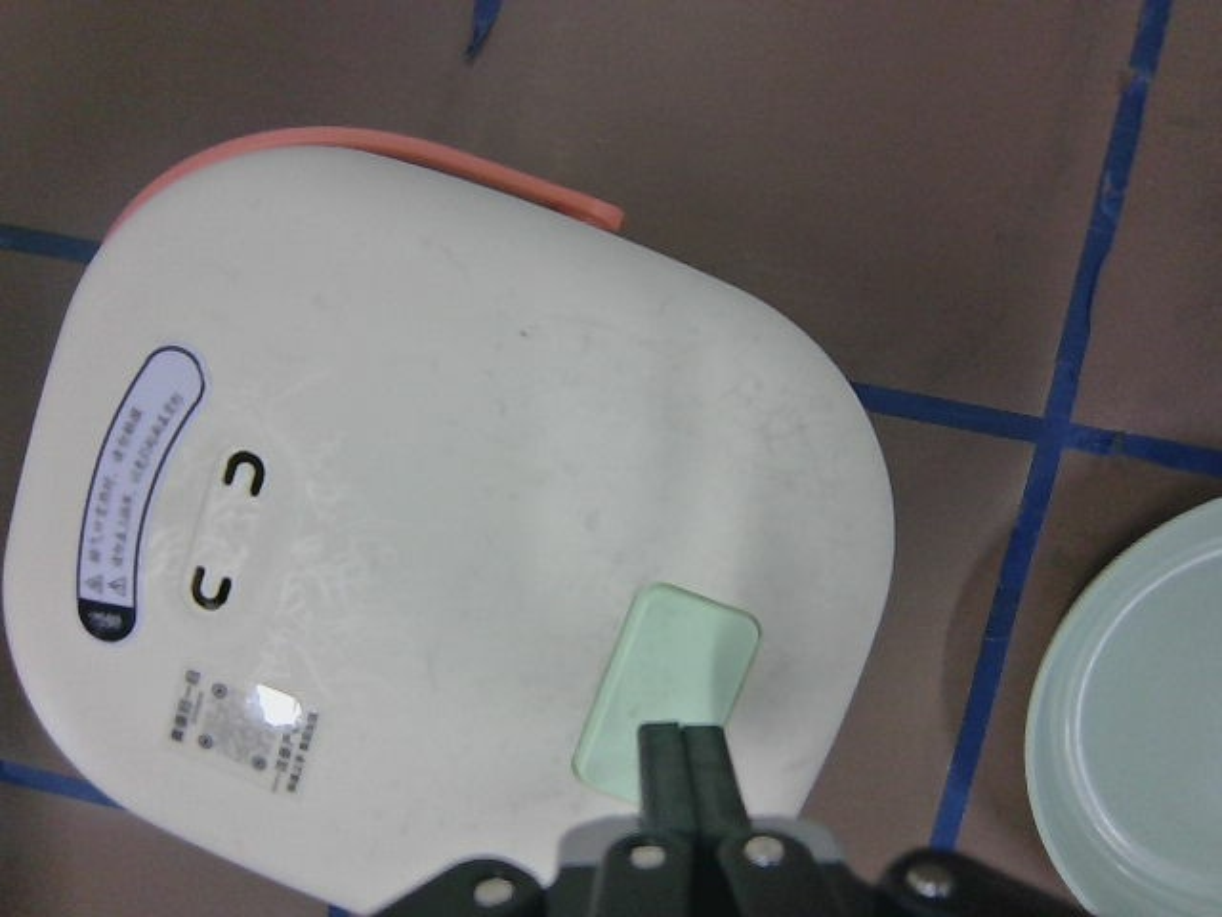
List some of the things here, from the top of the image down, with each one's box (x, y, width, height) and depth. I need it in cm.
1. white plastic cutting board: [4, 149, 888, 762]; 17.3 cm
2. light green plate: [1025, 501, 197, 416]; 34.4 cm
3. light green plate: [573, 585, 187, 217]; 17.3 cm

